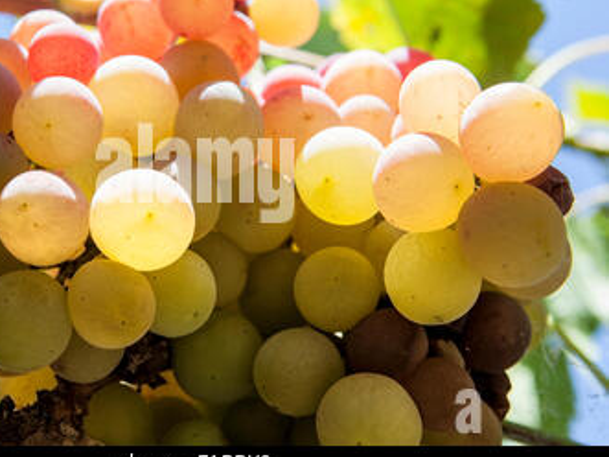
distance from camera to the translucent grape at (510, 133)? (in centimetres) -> 21.7 cm
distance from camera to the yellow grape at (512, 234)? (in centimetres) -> 21.4 cm
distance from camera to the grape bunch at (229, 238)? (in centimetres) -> 24.5 cm
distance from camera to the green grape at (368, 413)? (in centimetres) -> 21.4 cm
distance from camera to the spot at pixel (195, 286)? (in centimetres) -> 22.5 cm
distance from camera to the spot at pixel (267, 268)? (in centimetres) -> 24.7 cm
